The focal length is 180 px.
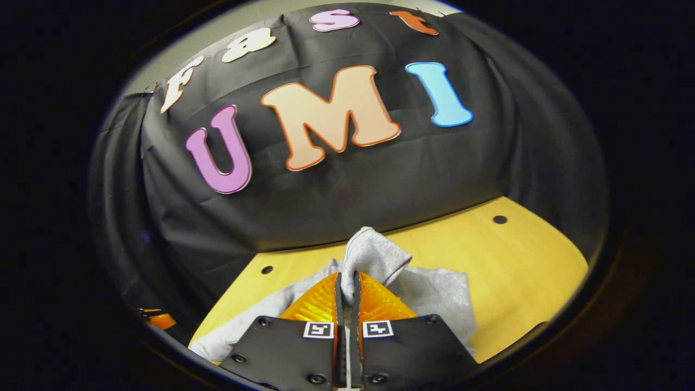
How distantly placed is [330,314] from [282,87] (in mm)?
622

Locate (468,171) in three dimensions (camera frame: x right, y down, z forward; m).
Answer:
(0.430, -0.116, 0.504)

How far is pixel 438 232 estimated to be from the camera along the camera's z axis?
1.635 feet

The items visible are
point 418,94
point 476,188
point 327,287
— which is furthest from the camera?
point 476,188

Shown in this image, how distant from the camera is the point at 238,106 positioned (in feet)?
1.356

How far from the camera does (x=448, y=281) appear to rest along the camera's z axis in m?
0.276

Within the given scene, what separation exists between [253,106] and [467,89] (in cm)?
80.5

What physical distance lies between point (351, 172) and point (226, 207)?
1.491ft

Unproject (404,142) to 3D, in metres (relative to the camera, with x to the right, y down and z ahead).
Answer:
(0.175, -0.205, 0.495)

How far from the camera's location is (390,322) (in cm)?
6.0

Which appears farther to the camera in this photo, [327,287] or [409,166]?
[409,166]

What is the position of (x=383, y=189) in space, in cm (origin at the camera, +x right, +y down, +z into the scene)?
(10.9, -3.9, 53.3)

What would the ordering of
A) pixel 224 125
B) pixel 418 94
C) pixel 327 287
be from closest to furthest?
pixel 327 287 < pixel 224 125 < pixel 418 94

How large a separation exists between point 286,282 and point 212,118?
66.7 cm

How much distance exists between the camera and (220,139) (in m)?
0.423

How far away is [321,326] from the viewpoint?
0.194 ft

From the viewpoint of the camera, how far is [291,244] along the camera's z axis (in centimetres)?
60.4

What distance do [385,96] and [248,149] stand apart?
1.564ft

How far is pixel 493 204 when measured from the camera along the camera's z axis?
0.510 meters

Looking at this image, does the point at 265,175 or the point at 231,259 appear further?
the point at 231,259

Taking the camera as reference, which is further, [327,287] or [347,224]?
[347,224]

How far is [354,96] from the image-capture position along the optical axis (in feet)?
1.476

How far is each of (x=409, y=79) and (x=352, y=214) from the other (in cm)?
57.7
